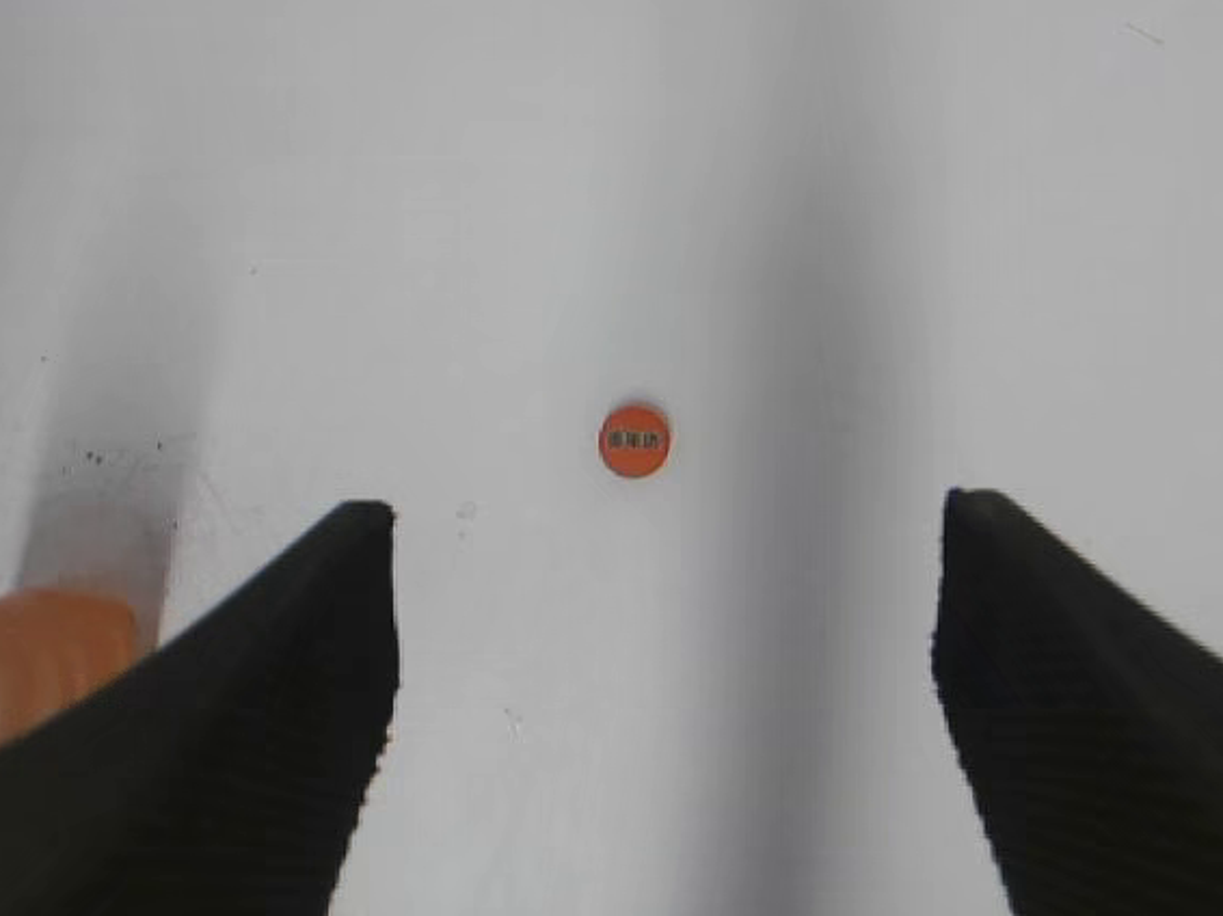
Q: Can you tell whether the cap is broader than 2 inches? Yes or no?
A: No
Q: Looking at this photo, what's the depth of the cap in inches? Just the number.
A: 17.0
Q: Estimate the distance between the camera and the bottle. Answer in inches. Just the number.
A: 14.7
